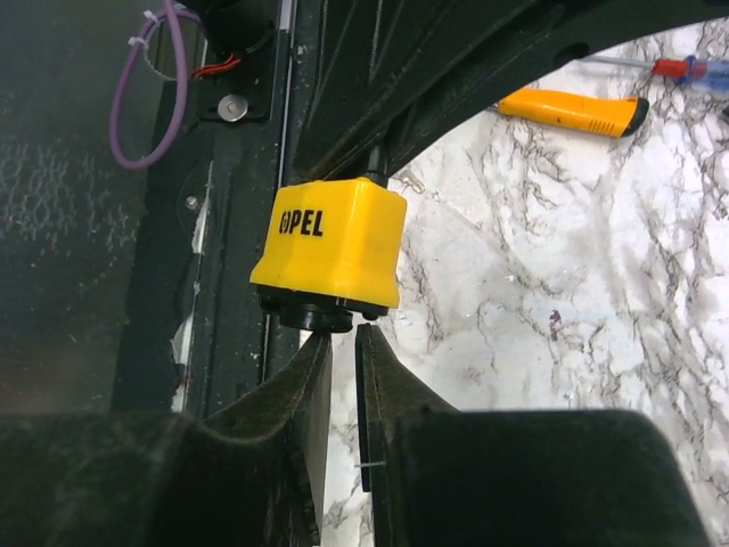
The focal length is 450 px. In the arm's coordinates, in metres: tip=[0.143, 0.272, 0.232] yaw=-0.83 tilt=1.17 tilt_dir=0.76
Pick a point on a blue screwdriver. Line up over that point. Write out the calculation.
Blue screwdriver: at (710, 73)
Going straight down, the gripper lands at: (350, 335)
Error right in the picture ≈ 0.303 m
Error up in the picture ≈ 0.258 m
Picture right, in the arm's axes = (cos(yaw), sin(yaw)) = (cos(-0.83), sin(-0.83)) = (0.675, -0.738)
Picture up, in the arm's axes = (-sin(yaw), cos(yaw)) = (0.738, 0.675)
Move = error right * picture right + error up * picture up = 0.303 * (0.675, -0.738) + 0.258 * (0.738, 0.675) = (0.395, -0.049) m
Goal = tip + move = (0.143, 0.272) + (0.395, -0.049) = (0.538, 0.223) m
Length of the move = sqrt(0.395^2 + (-0.049)^2) = 0.398 m
Lined up to begin with (within 0.02 m)? 0.398 >= 0.02, so no
